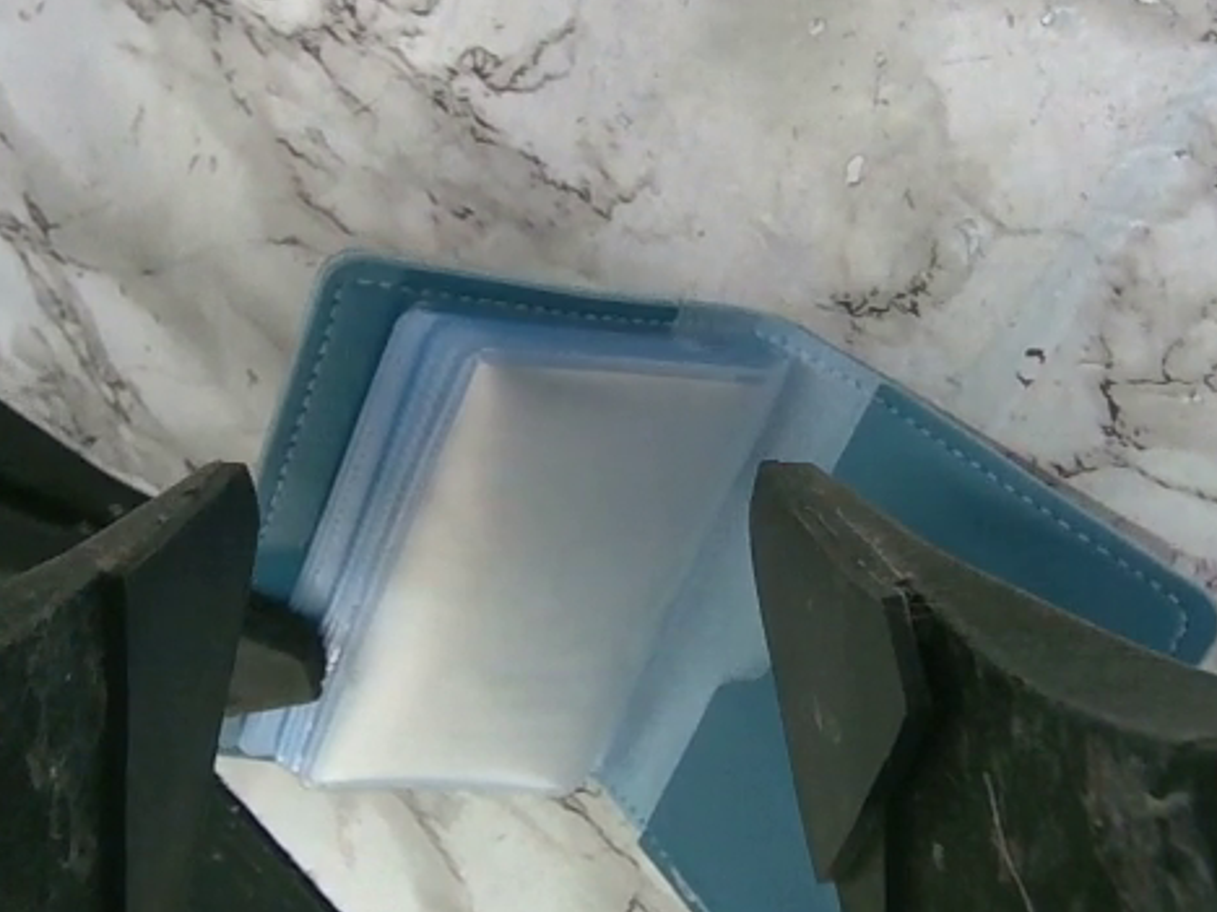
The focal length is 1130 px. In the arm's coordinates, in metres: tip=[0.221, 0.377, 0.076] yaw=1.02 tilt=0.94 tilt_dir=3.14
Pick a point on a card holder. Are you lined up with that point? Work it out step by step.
Card holder: at (529, 430)
Spot straight below the gripper: (596, 455)
Error right in the picture ≈ -0.006 m
Error up in the picture ≈ 0.004 m
Picture right, in the arm's axes = (cos(yaw), sin(yaw)) = (cos(1.02), sin(1.02)) = (0.523, 0.852)
Picture up, in the arm's axes = (-sin(yaw), cos(yaw)) = (-0.852, 0.523)
Move = error right × picture right + error up × picture up = -0.006 × (0.523, 0.852) + 0.004 × (-0.852, 0.523) = (-0.007, -0.003) m
Target = tip + move = (0.221, 0.377) + (-0.007, -0.003) = (0.214, 0.374) m
Distance to move = √((-0.007)² + (-0.003)²) = 0.008 m
Lined up (within 0.02 m)? 0.008 < 0.02, so yes
